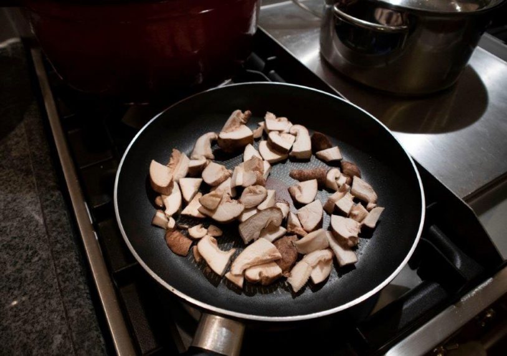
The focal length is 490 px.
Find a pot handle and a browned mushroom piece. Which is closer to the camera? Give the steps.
Pot handle: pixel (367, 23), depth ≈ 53.5 cm
Browned mushroom piece: pixel (286, 253), depth ≈ 48.0 cm
Compare the depths: 48.0 < 53.5
Closer to the camera: browned mushroom piece
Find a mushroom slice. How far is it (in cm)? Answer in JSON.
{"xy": [255, 256], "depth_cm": 47.0}
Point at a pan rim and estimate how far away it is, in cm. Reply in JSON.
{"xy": [258, 316], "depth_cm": 39.7}
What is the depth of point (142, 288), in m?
0.449
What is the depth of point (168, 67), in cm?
52.8
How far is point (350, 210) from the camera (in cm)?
51.3
